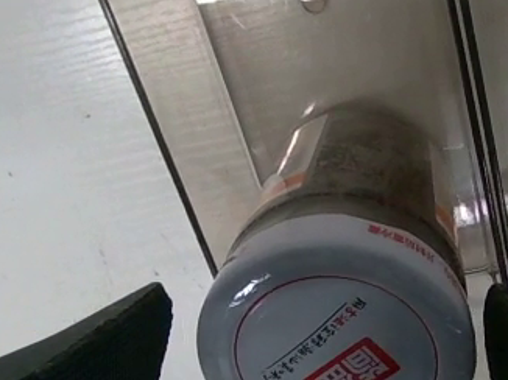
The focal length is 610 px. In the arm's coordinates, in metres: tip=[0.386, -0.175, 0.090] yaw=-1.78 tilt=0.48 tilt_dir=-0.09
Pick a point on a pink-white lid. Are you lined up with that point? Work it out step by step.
Pink-white lid: at (337, 337)
Going straight down, the gripper lands at: (322, 292)
Offset right in the image ~ 0.006 m
Offset up in the image ~ 0.002 m
Image right, in the arm's axes = (cos(yaw), sin(yaw)) = (cos(-1.78), sin(-1.78)) = (-0.208, -0.978)
Image up, in the arm's axes = (-sin(yaw), cos(yaw)) = (0.978, -0.208)
Move = offset right * image right + offset up * image up = 0.006 * (-0.208, -0.978) + 0.002 * (0.978, -0.208) = (0.001, -0.006) m
Target = tip + move = (0.386, -0.175) + (0.001, -0.006) = (0.387, -0.181) m
Length of the move = sqrt(0.001**2 + (-0.006)**2) = 0.006 m
Lined up (within 0.02 m)? 0.006 < 0.02, so yes
